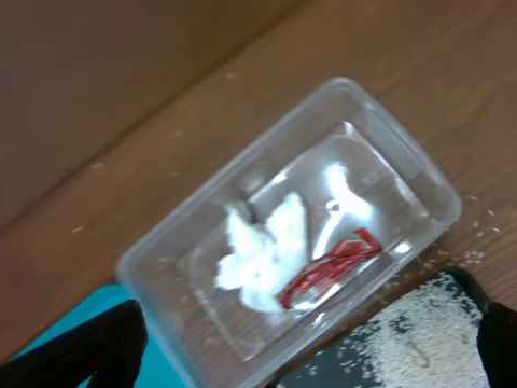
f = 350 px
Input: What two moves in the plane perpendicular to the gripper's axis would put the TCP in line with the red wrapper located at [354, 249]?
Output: Right by 5.0 cm; down by 16.0 cm
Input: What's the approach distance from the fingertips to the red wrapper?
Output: Approximately 27.4 cm
